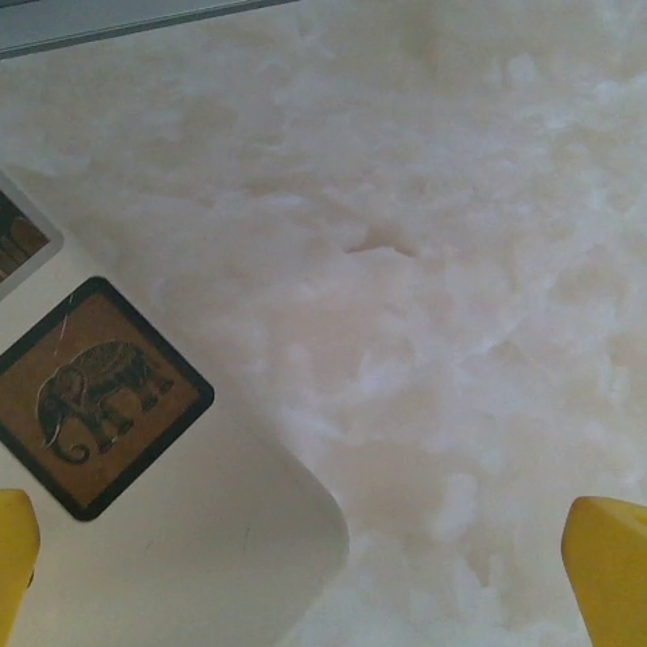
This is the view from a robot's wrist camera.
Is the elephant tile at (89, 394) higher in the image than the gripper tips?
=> Yes.
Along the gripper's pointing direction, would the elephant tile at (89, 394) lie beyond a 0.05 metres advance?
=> no
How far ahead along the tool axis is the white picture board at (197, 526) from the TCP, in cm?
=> Looks like 1.2 centimetres.
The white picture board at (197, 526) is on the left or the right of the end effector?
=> Left, that's it.
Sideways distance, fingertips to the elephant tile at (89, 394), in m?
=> I'd say 0.045 metres to the left.
